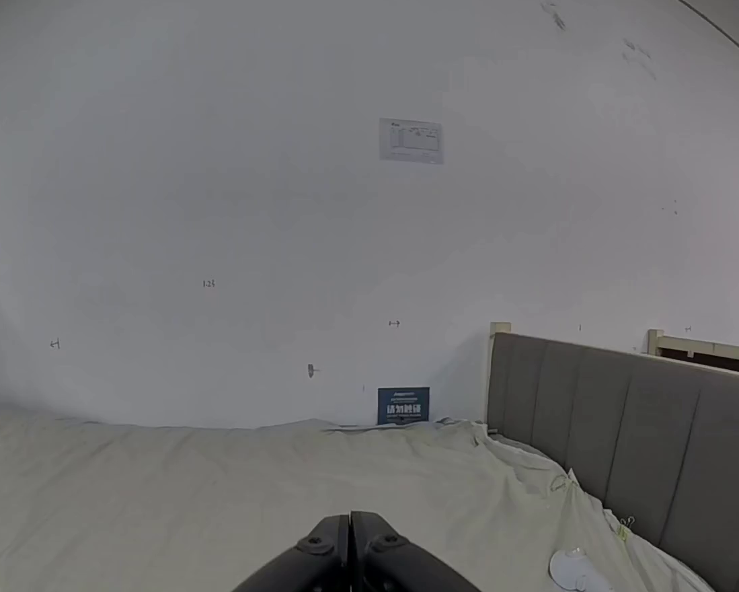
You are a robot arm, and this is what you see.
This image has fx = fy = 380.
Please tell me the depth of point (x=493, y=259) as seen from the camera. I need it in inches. I'd say 51.0 in.
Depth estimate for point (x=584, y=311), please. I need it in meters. Approximately 1.336 m.
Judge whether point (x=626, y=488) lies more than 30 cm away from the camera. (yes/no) yes
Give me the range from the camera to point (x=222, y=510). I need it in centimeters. Approximately 58.2 cm.
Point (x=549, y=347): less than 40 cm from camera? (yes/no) no
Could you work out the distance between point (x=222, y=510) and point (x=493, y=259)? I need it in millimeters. Around 1126 mm.
